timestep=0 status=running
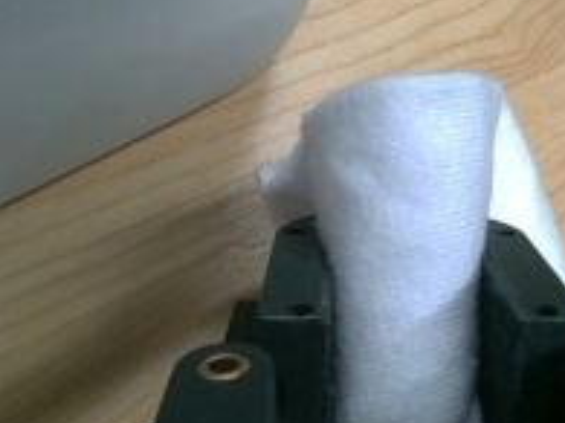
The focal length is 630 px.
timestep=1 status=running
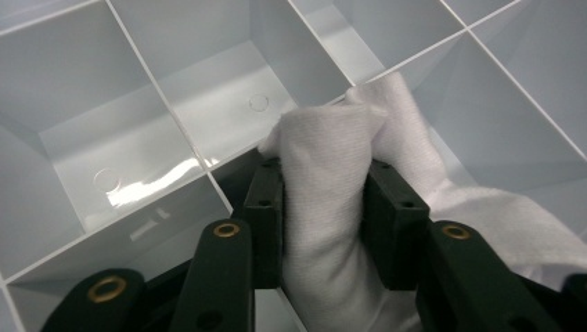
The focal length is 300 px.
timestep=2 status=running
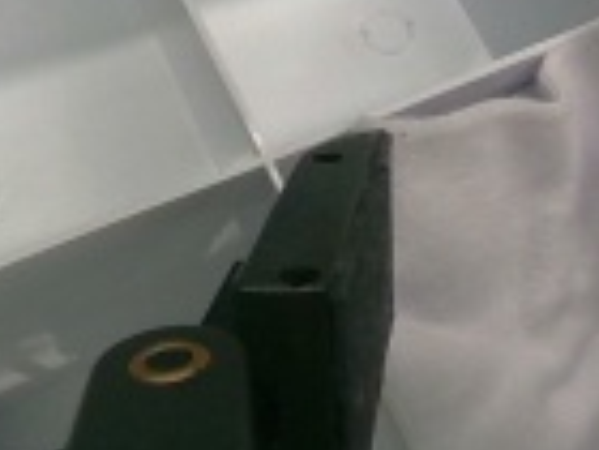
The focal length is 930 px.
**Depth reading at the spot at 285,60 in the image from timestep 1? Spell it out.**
twenty-four centimetres

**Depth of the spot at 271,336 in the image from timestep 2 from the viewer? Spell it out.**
eight centimetres

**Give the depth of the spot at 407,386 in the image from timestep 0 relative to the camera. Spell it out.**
nine centimetres

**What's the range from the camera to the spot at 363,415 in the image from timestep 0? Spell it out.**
nine centimetres

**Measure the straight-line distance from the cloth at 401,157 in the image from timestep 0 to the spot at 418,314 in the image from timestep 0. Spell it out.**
two centimetres

